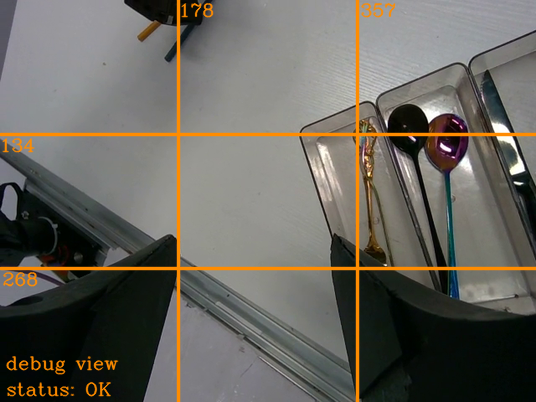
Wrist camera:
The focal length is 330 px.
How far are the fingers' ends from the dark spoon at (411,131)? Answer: 0.257 m.
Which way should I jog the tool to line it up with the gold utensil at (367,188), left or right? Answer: Right.
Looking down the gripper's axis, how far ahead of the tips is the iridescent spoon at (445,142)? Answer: 0.170 m.
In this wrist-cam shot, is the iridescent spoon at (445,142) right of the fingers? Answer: Yep.
